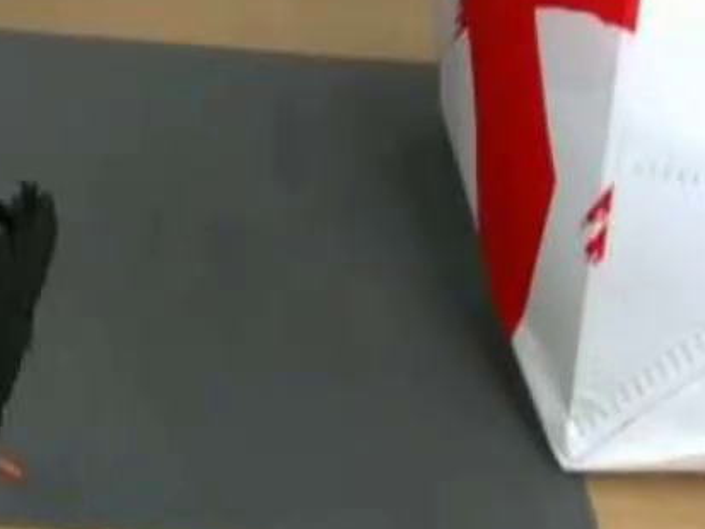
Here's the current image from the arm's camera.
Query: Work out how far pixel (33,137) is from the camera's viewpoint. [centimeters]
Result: About 50.4 centimeters.
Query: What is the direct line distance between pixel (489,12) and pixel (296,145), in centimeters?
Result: It's about 25.5 centimeters.
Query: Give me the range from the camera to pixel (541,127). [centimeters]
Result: It's about 28.7 centimeters away.
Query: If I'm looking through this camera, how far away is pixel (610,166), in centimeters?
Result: It's roughly 27.0 centimeters from the lens.
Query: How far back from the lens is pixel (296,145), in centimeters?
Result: It's about 54.0 centimeters away.
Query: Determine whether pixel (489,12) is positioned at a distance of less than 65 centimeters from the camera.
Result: Yes
